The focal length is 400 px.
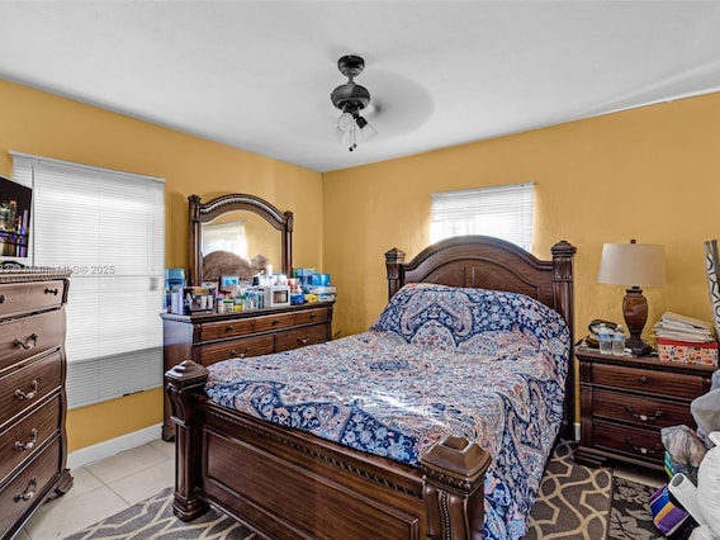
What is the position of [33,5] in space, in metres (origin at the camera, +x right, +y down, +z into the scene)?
(-1.46, -1.18, 1.75)

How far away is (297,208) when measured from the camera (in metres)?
4.49

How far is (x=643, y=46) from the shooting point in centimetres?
209

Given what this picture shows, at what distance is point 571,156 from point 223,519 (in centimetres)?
346

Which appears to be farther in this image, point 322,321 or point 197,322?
point 322,321

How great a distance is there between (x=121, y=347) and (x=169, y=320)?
38 cm

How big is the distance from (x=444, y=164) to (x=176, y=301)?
2693mm

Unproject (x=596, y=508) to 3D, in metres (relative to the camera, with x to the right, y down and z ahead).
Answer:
(1.29, 1.30, 2.16)

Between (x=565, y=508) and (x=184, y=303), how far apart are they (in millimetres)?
2858

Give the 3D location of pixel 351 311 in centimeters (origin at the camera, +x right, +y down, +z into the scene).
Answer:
(-10, 47, 452)

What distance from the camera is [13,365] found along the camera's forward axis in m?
1.80

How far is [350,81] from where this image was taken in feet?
7.44

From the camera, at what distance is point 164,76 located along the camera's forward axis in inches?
94.3

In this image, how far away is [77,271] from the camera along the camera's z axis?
2.76 meters

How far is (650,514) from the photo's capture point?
6.87ft

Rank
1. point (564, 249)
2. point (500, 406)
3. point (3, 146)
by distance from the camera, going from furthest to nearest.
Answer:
1. point (564, 249)
2. point (3, 146)
3. point (500, 406)

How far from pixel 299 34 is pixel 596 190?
8.04 ft

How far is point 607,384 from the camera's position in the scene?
8.55 ft

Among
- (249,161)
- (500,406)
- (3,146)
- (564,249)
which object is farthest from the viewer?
(249,161)

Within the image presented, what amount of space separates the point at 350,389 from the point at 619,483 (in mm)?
1867

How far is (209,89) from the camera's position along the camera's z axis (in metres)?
2.58

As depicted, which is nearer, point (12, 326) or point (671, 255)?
point (12, 326)
